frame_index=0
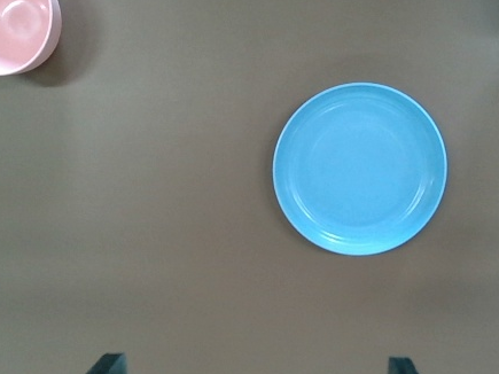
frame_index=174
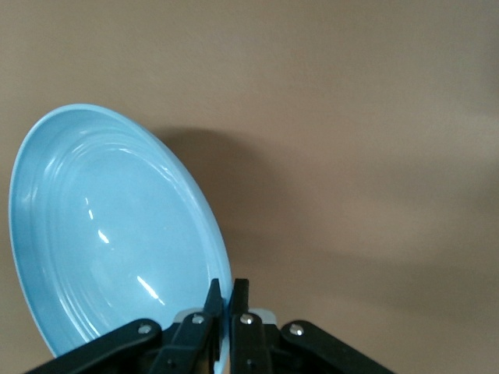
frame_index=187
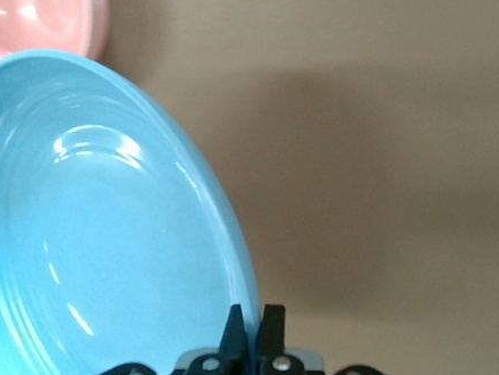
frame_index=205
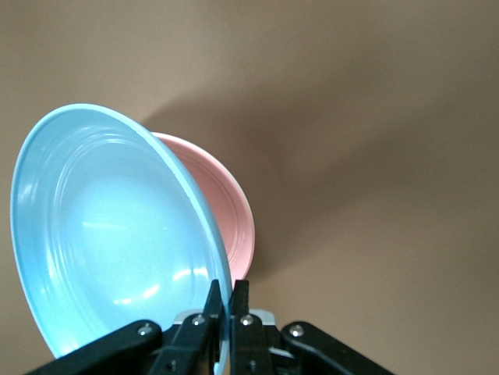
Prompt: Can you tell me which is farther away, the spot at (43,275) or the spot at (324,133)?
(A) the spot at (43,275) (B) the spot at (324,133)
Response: (B) the spot at (324,133)

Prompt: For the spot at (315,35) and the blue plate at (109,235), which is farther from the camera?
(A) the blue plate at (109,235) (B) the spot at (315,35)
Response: (B) the spot at (315,35)

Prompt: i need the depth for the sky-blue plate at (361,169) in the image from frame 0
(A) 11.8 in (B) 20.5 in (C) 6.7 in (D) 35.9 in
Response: (B) 20.5 in

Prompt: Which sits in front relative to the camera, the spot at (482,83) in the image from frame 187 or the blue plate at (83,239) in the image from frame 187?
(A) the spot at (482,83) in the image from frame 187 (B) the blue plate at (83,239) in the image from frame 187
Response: (B) the blue plate at (83,239) in the image from frame 187

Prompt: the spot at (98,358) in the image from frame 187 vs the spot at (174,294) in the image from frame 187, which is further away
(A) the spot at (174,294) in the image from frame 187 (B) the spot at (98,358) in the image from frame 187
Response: (B) the spot at (98,358) in the image from frame 187

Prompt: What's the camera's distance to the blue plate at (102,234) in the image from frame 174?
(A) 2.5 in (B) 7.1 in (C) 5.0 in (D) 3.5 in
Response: (B) 7.1 in

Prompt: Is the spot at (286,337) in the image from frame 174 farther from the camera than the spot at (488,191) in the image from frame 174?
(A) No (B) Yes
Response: (A) No

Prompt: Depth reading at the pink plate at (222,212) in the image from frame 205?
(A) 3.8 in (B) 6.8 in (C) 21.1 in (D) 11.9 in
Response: (D) 11.9 in

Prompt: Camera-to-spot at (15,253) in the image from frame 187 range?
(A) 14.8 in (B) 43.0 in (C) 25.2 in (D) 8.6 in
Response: (D) 8.6 in

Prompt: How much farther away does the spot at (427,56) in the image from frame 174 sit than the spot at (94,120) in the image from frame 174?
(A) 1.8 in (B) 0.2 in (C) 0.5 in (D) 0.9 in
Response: (A) 1.8 in

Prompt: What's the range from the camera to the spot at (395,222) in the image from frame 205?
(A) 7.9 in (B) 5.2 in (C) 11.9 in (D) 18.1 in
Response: (C) 11.9 in

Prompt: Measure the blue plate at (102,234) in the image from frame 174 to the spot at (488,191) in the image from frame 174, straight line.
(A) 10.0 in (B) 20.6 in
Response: (A) 10.0 in

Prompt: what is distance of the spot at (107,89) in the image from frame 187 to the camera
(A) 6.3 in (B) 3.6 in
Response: (A) 6.3 in

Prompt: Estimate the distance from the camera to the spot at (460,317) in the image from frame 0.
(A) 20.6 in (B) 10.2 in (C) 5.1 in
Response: (A) 20.6 in

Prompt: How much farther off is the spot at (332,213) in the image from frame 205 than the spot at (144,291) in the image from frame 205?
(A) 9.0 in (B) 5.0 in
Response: (B) 5.0 in

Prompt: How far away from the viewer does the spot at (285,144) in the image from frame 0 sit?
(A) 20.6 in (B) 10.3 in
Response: (A) 20.6 in

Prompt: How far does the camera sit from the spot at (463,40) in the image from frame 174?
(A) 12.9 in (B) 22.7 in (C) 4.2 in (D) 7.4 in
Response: (D) 7.4 in

